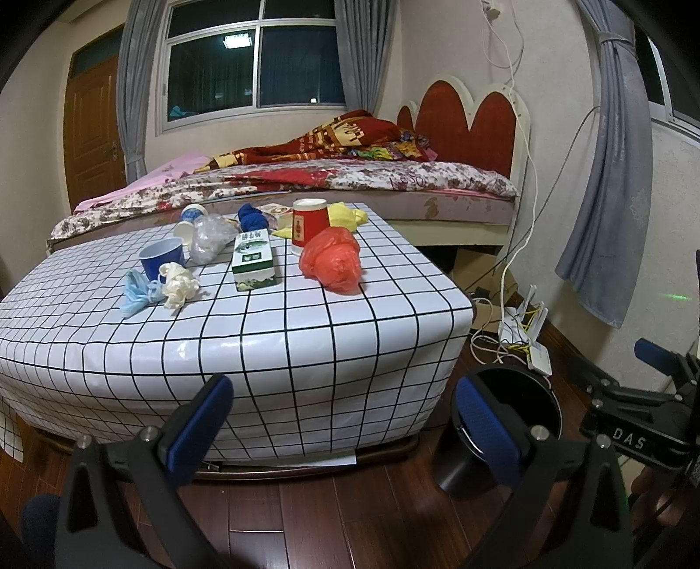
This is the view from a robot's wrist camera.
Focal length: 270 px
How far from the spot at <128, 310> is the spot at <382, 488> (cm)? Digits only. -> 57.4
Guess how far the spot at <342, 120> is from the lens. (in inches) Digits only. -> 62.0
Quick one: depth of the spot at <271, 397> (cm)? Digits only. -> 27.3
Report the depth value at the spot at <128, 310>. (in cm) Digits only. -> 26.7
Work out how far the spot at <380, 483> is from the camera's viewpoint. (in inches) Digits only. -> 18.9
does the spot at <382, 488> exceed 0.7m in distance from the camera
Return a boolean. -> False
